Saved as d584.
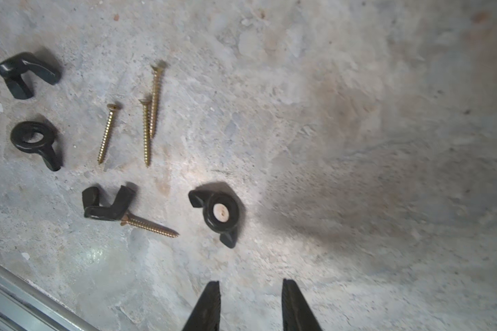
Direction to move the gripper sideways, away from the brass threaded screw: right.
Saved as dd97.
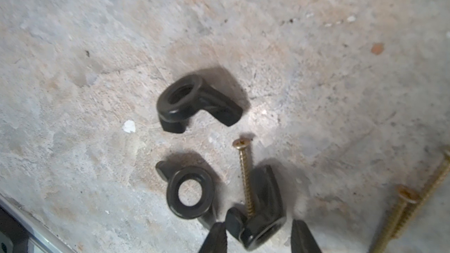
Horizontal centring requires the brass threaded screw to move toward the left.
